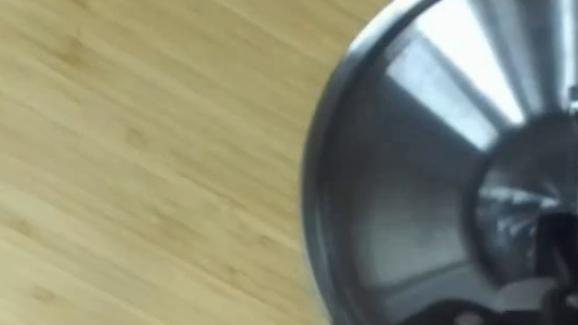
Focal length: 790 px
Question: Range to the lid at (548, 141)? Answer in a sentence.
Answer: The estimated depth of the lid at (548, 141) from the camera is 0.174 m.

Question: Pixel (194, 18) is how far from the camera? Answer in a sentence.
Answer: The distance from the camera to pixel (194, 18) is 0.344 m.

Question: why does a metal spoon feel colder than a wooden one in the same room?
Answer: metal conducts heat away from your hand faster than wood does.

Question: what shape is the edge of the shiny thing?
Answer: curved, like a circle

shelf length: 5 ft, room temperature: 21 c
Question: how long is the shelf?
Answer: 5 ft

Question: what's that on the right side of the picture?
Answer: it's a shiny, round metal object that looks like a bowl or a lid.

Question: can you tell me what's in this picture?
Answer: a shiny round metal object sits on a light wood-grain surface, with something dark at the lower right.

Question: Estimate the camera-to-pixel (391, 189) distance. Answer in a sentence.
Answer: Along the camera's viewing axis, pixel (391, 189) is 0.187 m out.

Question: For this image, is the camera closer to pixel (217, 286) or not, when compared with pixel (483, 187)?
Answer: nope

